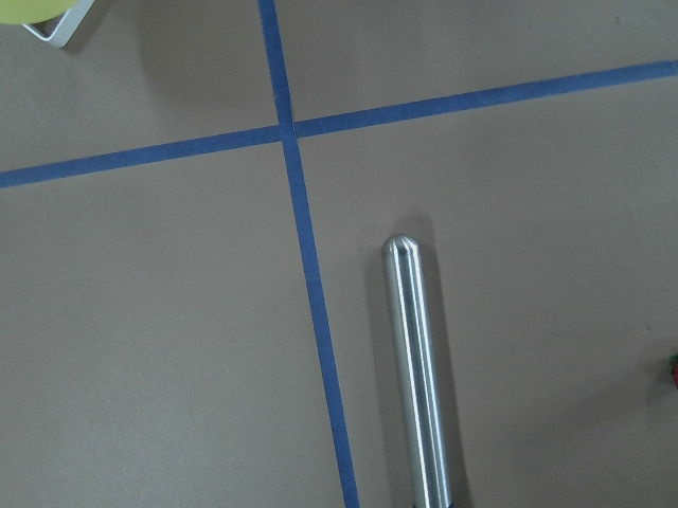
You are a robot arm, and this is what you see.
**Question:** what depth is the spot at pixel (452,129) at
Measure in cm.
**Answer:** 29.8

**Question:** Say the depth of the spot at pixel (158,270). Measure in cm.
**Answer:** 31.2

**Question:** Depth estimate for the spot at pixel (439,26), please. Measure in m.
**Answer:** 0.291

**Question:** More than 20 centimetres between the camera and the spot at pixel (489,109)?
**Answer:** Yes

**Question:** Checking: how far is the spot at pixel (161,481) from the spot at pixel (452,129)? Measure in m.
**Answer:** 0.296

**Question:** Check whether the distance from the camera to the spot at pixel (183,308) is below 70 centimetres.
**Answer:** Yes

